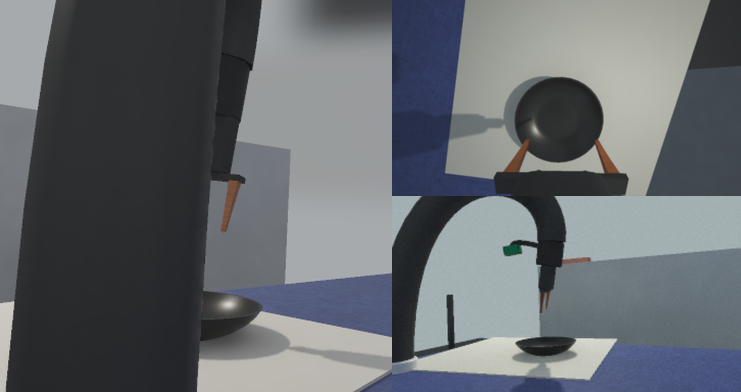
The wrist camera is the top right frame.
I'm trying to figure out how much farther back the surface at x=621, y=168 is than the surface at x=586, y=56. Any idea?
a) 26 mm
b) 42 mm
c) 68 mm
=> b
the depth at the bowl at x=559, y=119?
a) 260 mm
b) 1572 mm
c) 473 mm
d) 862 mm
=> a
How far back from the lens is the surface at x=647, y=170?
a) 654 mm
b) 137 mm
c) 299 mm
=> c
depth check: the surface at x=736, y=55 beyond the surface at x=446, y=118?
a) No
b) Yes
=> b
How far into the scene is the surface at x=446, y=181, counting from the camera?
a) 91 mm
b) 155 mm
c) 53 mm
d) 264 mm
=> d
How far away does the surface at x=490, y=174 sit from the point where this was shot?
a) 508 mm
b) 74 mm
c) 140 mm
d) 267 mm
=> d
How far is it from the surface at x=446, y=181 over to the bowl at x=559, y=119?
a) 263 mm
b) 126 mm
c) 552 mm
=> a
